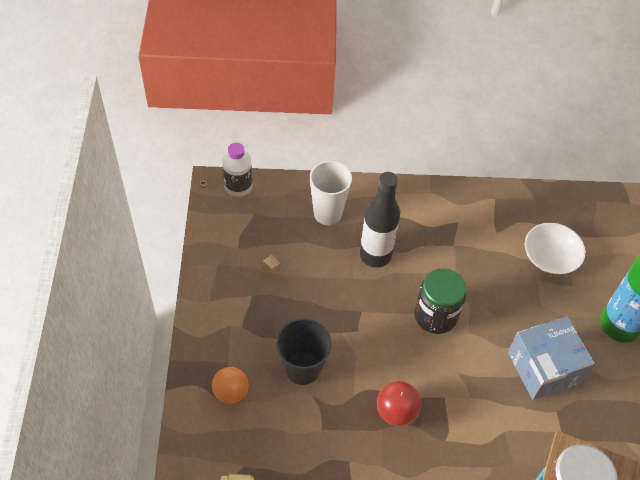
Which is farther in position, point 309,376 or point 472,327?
point 472,327

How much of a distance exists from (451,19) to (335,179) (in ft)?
4.959

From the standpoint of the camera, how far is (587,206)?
1.720 m

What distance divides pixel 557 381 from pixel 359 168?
125.7cm

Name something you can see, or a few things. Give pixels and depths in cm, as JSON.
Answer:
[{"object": "bowl", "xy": [554, 248], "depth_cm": 165.9}, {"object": "box", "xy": [550, 357], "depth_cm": 145.4}]

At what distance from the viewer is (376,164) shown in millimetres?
2610

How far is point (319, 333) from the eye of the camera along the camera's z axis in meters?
1.465

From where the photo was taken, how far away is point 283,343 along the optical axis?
146.7 centimetres

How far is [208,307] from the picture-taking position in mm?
1567

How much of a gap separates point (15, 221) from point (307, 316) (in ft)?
4.018

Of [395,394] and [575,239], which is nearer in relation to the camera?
[395,394]

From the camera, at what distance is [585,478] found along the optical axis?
1212mm

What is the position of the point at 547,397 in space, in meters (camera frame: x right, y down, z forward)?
(0.385, 0.267, 1.498)

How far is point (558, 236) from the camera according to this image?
1.665 metres

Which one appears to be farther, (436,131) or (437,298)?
(436,131)

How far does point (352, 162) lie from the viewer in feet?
8.566

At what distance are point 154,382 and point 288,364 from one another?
0.889m

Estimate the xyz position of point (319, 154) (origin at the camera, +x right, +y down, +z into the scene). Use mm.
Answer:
(-1, -253, 2623)
